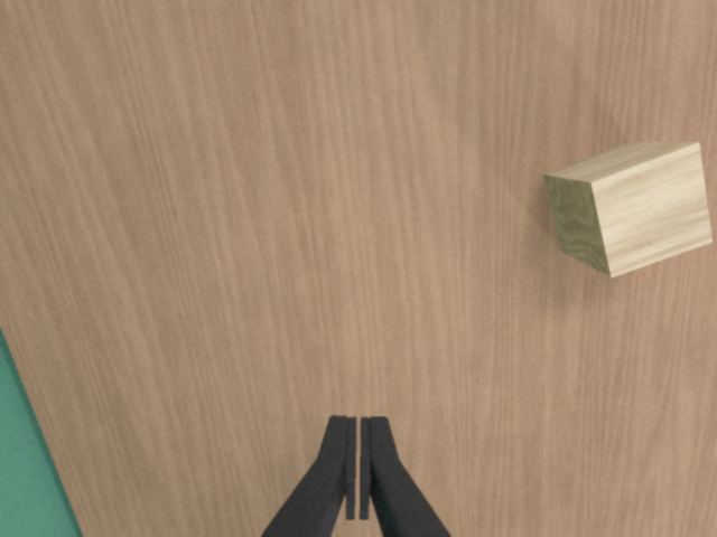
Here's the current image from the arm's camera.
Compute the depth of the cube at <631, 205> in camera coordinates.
Roughly 130 millimeters.

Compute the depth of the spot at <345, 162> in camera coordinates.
Roughly 157 millimeters.

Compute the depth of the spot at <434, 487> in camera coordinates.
Roughly 202 millimeters.

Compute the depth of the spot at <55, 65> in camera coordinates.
Roughly 145 millimeters.

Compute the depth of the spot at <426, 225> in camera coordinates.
Roughly 164 millimeters.

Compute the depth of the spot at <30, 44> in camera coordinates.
Roughly 143 millimeters.

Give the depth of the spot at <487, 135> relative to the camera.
Roughly 155 millimeters.

